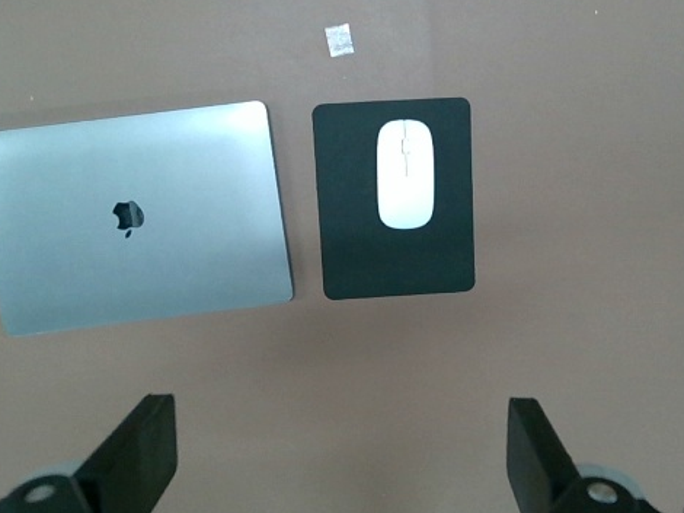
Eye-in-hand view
**Question:** Looking down from my wrist, is the white mouse seen at <405, 140> off to my left?
**Answer:** Nope.

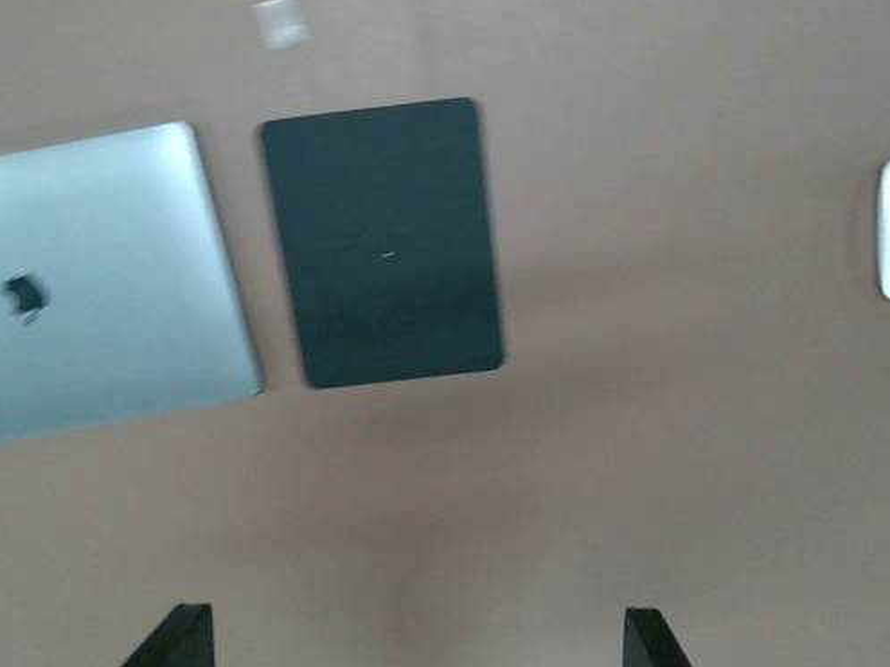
**Question:** Looking down from my wrist, is the small pale scrap seen at <284, 29> off to my left?
**Answer:** Yep.

